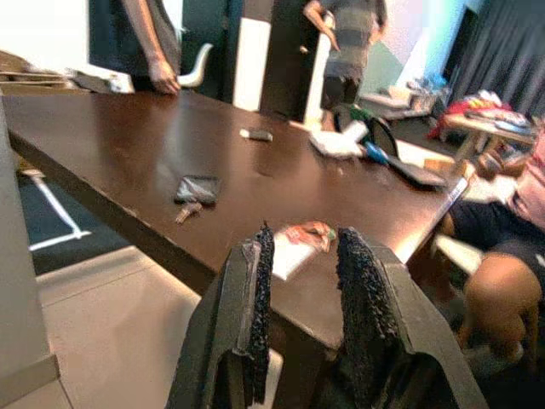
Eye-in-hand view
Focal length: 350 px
Say the depth of the spot at pixel 116,110. (in inches) A rough figure will do. Answer: 36 inches
From where this photo was taken, how far away is the spot at pixel 183,97, in inches? A rough figure will do. Answer: 47 inches
depth from camera for the spot at pixel 204,299
(in inches) A rough figure will do. Answer: 3 inches
